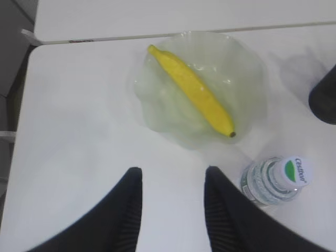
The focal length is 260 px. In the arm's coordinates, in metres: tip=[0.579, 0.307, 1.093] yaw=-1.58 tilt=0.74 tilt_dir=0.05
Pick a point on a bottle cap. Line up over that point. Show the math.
Bottle cap: at (290, 174)
Going straight down, the gripper lands at: (180, 209)
Offset right in the picture: about 0.109 m
Offset up in the picture: about 0.028 m
Picture right, in the arm's axes = (cos(yaw), sin(yaw)) = (cos(-1.58), sin(-1.58)) = (-0.009, -1.000)
Picture up, in the arm's axes = (-sin(yaw), cos(yaw)) = (1.000, -0.009)
Move = offset right * picture right + offset up * picture up = 0.109 * (-0.009, -1.000) + 0.028 * (1.000, -0.009) = (0.027, -0.109) m
Target = tip + move = (0.579, 0.307) + (0.027, -0.109) = (0.606, 0.198) m
Distance to move = sqrt(0.027^2 + (-0.109)^2) = 0.112 m
Lined up to begin with (within 0.02 m)? 0.112 >= 0.02, so no
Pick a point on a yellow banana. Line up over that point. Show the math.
Yellow banana: at (194, 92)
Going straight down, the gripper lands at: (180, 209)
Offset right in the picture: about 0.026 m
Offset up in the picture: about 0.188 m
Picture right, in the arm's axes = (cos(yaw), sin(yaw)) = (cos(-1.58), sin(-1.58)) = (-0.009, -1.000)
Picture up, in the arm's axes = (-sin(yaw), cos(yaw)) = (1.000, -0.009)
Move = offset right * picture right + offset up * picture up = 0.026 * (-0.009, -1.000) + 0.188 * (1.000, -0.009) = (0.188, -0.028) m
Target = tip + move = (0.579, 0.307) + (0.188, -0.028) = (0.767, 0.279) m
Distance to move = sqrt(0.188^2 + (-0.028)^2) = 0.190 m
Lined up to begin with (within 0.02 m)? 0.190 >= 0.02, so no
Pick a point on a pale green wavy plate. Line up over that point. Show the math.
Pale green wavy plate: at (247, 73)
Going straight down, the gripper lands at: (180, 209)
Offset right in the picture: about 0.118 m
Offset up in the picture: about 0.223 m
Picture right, in the arm's axes = (cos(yaw), sin(yaw)) = (cos(-1.58), sin(-1.58)) = (-0.009, -1.000)
Picture up, in the arm's axes = (-sin(yaw), cos(yaw)) = (1.000, -0.009)
Move = offset right * picture right + offset up * picture up = 0.118 * (-0.009, -1.000) + 0.223 * (1.000, -0.009) = (0.222, -0.120) m
Target = tip + move = (0.579, 0.307) + (0.222, -0.120) = (0.801, 0.187) m
Distance to move = sqrt(0.222^2 + (-0.120)^2) = 0.252 m
Lined up to begin with (within 0.02 m)? 0.252 >= 0.02, so no
